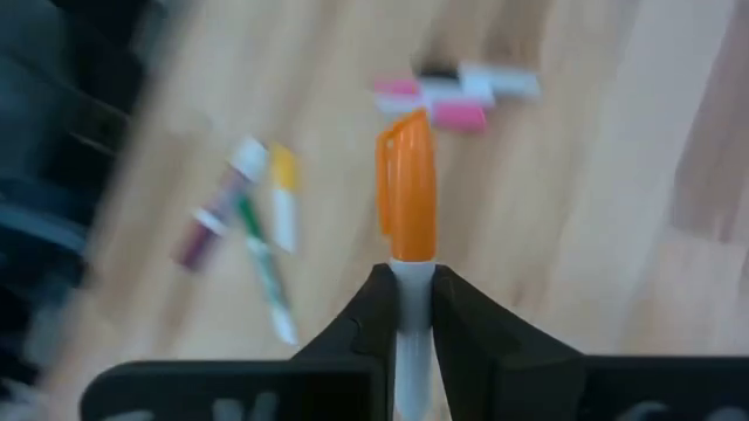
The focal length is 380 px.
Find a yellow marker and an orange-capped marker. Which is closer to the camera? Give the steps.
Yellow marker: at (282, 157), depth ≈ 31.9 cm
Orange-capped marker: at (406, 183), depth ≈ 9.4 cm
Comparison: 9.4 < 31.9
Answer: orange-capped marker
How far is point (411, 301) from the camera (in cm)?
9.9
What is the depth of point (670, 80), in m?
0.213
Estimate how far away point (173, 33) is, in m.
0.425
